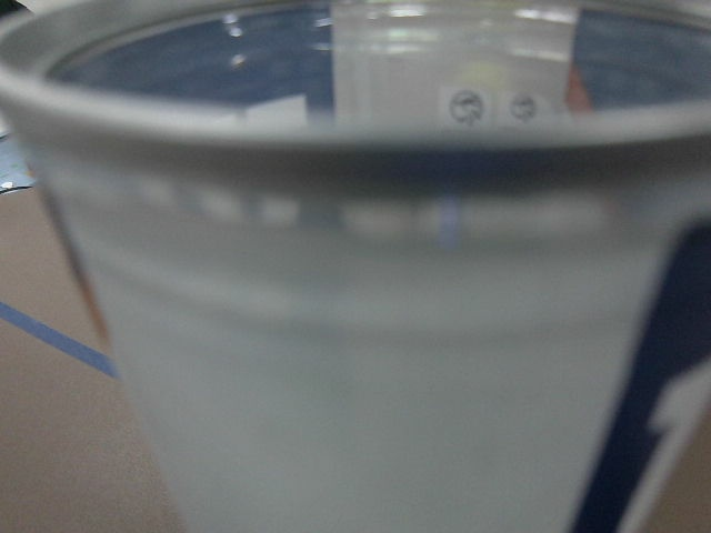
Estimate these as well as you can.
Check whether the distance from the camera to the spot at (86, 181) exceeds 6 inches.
Yes.
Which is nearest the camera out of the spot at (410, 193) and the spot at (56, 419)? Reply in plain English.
When the spot at (410, 193) and the spot at (56, 419) are compared by distance to the camera, the closer is the spot at (410, 193).
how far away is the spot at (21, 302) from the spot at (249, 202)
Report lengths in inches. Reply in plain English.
The vector from the spot at (249, 202) to the spot at (21, 302) has a length of 10.2 inches.
